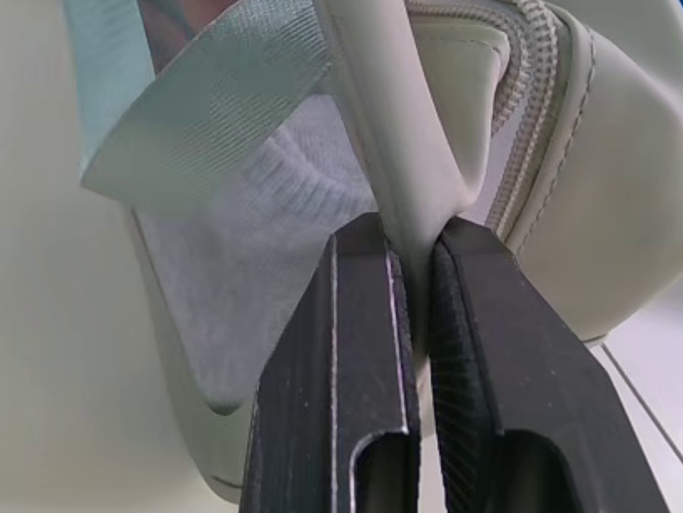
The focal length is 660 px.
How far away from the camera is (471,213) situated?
101 mm

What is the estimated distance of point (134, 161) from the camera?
13.3 centimetres

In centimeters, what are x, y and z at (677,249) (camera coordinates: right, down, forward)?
(6.1, -0.1, 11.9)

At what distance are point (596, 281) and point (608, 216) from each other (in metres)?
0.01

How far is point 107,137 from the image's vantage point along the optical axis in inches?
5.20

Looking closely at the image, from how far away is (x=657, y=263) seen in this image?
0.396 feet

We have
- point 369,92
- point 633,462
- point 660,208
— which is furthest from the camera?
point 660,208

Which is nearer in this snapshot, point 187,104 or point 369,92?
point 369,92

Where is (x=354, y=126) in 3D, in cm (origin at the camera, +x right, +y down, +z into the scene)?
(0.2, -1.7, 8.5)

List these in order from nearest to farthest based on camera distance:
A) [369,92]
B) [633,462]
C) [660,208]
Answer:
[633,462], [369,92], [660,208]

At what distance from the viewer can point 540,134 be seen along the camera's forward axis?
0.10 meters

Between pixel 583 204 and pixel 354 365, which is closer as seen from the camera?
pixel 354 365

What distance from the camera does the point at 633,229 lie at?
0.373 ft

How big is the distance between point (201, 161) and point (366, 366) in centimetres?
7.8

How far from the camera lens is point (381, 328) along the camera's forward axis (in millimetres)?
67

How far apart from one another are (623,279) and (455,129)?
52 mm

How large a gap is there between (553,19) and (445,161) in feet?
0.10

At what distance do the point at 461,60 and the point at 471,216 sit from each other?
0.077 ft

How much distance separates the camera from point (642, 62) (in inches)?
4.28

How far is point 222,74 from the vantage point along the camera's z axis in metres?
0.11

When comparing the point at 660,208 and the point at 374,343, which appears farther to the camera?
the point at 660,208

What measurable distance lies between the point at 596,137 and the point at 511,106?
0.02 metres

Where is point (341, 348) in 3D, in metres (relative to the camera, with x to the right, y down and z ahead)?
(0.000, 0.009, 0.065)
